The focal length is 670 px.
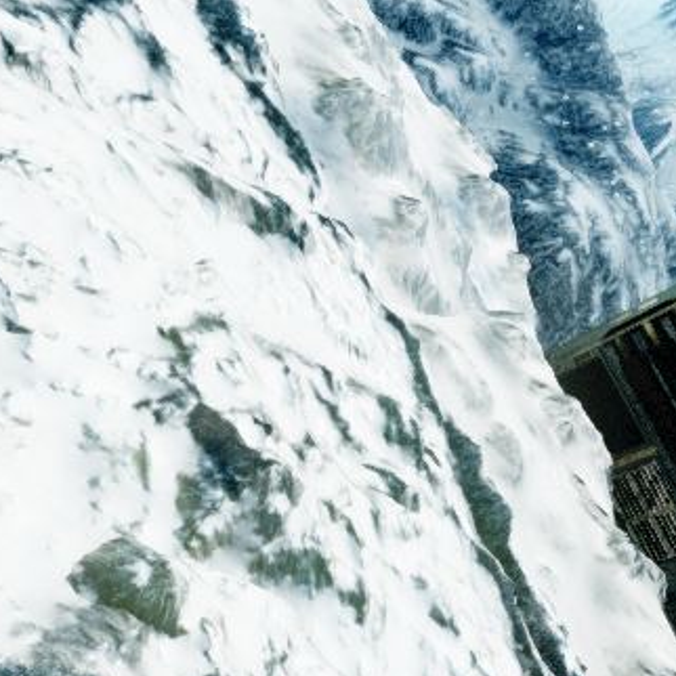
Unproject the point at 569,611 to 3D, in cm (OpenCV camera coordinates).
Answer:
(221, 269, 660)

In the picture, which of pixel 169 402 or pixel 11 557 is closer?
pixel 11 557

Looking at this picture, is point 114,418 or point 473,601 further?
point 473,601

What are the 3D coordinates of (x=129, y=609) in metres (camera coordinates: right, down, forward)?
(-0.66, 0.86, 1.94)

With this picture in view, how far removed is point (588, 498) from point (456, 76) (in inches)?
397

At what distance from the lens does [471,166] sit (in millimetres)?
13818

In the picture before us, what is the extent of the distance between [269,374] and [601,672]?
4.93m

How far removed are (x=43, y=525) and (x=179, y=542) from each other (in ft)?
1.85

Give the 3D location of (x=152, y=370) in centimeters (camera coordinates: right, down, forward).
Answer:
(-81, 15, 283)

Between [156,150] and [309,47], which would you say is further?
[309,47]

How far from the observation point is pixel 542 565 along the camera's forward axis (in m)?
6.63

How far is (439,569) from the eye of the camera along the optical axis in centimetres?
456

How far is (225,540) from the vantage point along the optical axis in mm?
2595

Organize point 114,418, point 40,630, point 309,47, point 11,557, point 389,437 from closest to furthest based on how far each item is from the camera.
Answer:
point 40,630 → point 11,557 → point 114,418 → point 389,437 → point 309,47

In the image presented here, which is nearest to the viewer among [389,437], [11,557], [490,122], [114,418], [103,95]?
[11,557]

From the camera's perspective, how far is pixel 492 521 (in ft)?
20.0

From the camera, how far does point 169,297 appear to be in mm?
3384

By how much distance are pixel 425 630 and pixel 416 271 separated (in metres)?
4.59

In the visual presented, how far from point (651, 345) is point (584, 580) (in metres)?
3.75

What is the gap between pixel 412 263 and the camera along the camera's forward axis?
7746 mm

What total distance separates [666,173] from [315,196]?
25.2 m

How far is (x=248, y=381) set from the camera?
3352mm

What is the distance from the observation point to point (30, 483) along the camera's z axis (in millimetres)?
2028
